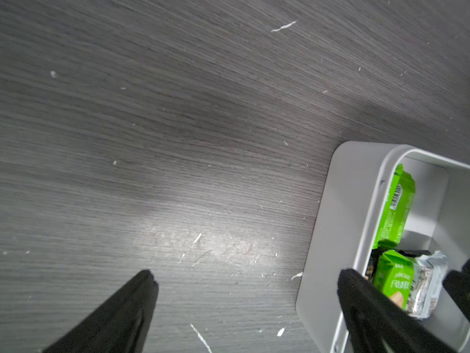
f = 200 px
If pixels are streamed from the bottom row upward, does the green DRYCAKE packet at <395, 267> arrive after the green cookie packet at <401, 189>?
no
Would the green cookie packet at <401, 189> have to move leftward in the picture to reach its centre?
yes
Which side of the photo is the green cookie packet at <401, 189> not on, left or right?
left
